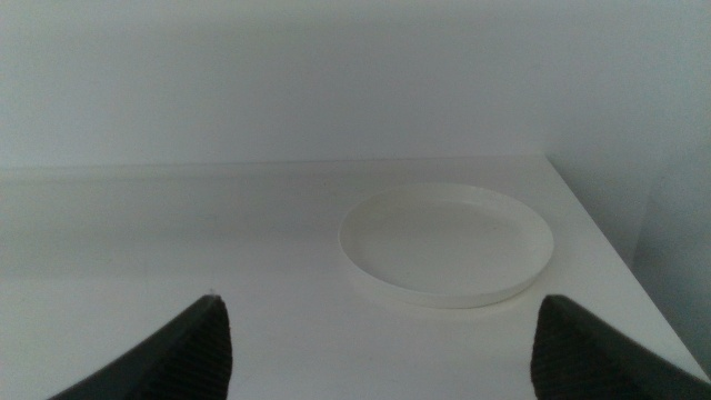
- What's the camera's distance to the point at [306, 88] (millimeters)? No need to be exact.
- 611 mm
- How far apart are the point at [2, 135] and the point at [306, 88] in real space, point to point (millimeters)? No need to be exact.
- 404 mm
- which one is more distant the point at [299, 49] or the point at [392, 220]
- the point at [299, 49]
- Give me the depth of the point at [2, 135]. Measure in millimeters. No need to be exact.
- 655 mm
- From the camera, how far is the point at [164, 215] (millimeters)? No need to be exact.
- 538 mm
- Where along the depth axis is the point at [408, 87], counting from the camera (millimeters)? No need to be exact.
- 606 mm
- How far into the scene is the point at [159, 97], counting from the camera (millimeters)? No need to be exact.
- 623 mm
